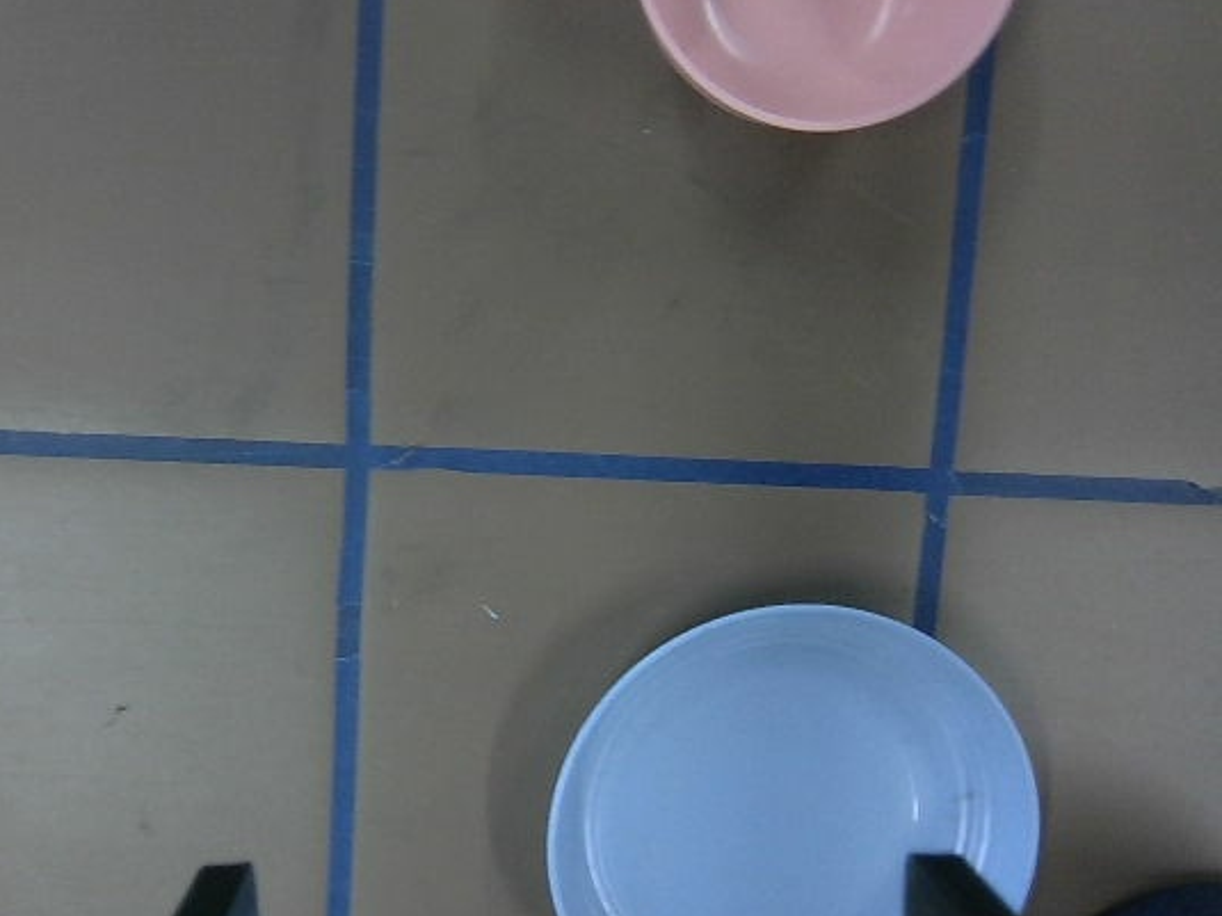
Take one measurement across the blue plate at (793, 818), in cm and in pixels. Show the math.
Real span ≈ 19.9 cm
Edge pixels: (549, 826), (1040, 826)
Apparent span = 1040 − 549 = 491 px
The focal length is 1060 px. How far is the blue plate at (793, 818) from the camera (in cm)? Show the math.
Depth = focal length × real span / apparent span = 1060 × 19.9 / 491 = 43.0 cm
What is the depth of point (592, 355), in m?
0.427
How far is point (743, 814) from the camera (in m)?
0.451
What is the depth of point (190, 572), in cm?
43.7
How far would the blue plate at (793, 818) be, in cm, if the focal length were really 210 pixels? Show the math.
Depth = focal length × real span / apparent span = 210 × 19.9 / 491 = 8.5 cm
